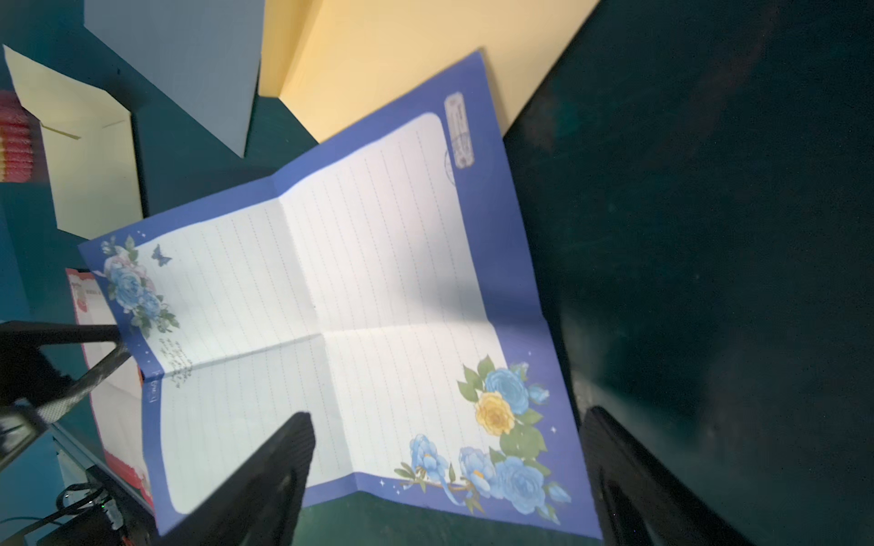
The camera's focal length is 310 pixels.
(1) In the end effector's frame, what's the up/down move from the current aim to the cream envelope near x=83, y=118?
A) up by 0.069m B) down by 0.069m
Solution: A) up by 0.069m
(2) Is the cream envelope near x=83, y=118 sitting left or right of the fingertips?
A) right B) left
Solution: B) left
(3) How far is the paper near x=335, y=290 from the end effector fingertips?
A) 0.093m B) 0.590m C) 0.172m D) 0.319m
Solution: A) 0.093m
